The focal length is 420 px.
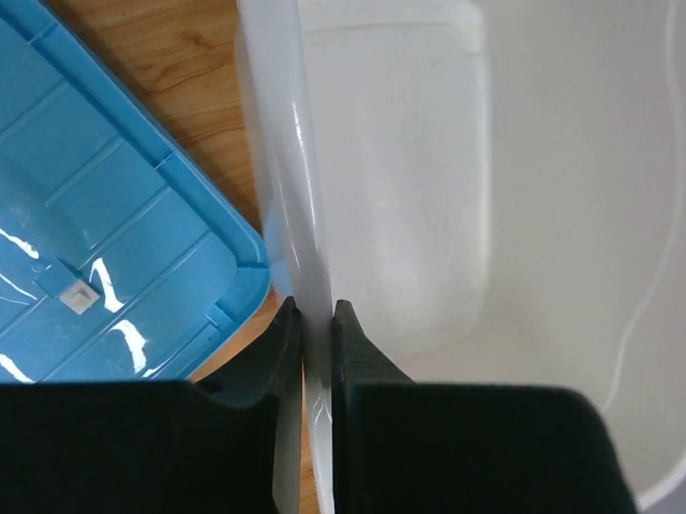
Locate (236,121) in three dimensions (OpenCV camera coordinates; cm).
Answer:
(-7.1, -9.1, 28.5)

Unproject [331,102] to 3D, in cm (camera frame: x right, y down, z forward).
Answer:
(-0.6, -10.8, 29.4)

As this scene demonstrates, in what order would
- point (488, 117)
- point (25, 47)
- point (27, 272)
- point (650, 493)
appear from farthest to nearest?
point (488, 117) → point (27, 272) → point (25, 47) → point (650, 493)

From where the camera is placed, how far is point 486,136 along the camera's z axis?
33.2 cm

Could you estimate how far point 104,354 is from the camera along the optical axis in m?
0.301

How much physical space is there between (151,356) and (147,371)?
0.013 meters

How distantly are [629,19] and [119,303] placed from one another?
1.184ft

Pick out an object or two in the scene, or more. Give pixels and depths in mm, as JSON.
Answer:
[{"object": "large white plastic tub", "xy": [375, 161], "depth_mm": 316}, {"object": "flat blue plastic lid", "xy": [107, 193], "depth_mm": 271}]

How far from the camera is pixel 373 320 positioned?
0.348 meters

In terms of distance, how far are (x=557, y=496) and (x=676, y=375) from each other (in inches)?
11.47

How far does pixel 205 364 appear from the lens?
327mm

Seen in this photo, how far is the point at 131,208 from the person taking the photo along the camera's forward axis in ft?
0.908

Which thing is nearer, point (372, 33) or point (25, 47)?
point (25, 47)

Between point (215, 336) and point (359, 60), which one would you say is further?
point (215, 336)

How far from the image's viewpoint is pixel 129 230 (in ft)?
0.920

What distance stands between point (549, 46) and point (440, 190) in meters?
0.121

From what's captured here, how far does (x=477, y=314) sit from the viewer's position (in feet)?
1.227

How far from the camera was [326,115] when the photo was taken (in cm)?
29.6
